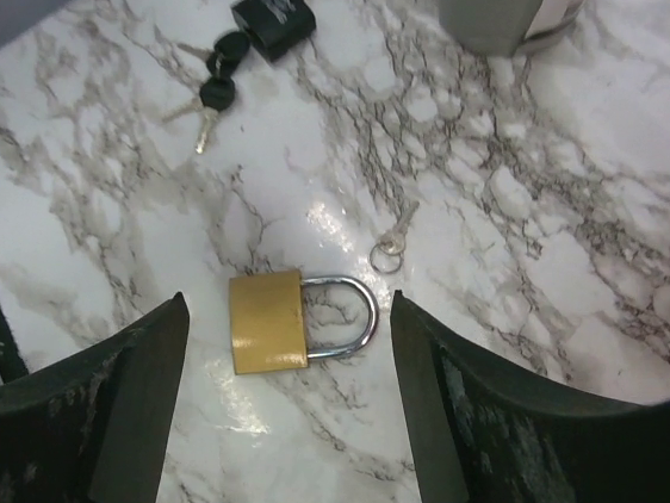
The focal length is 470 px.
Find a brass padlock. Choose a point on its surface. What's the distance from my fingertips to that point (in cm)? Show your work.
Where the fingertips would meet: pixel (287, 308), depth ≈ 14.9 cm
Brass padlock: pixel (265, 300), depth ≈ 31.7 cm
Ahead = object depth - fingertip depth = 31.7 - 14.9 = 16.8 cm
Right of the fingertips ≈ -2.2 cm
Down from the fingertips ≈ 1.7 cm
Total distance = sqrt(ahead^2 + right^2 + down^2) = sqrt(16.8^2 + (-2.2)^2 + 1.7^2) = 17.0 cm
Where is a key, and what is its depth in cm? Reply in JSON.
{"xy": [217, 92], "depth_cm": 37.0}
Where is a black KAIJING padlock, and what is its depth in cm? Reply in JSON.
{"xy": [273, 17], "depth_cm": 36.2}
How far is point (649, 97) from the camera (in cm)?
32.7
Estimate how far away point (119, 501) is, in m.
0.093
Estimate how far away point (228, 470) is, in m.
0.311
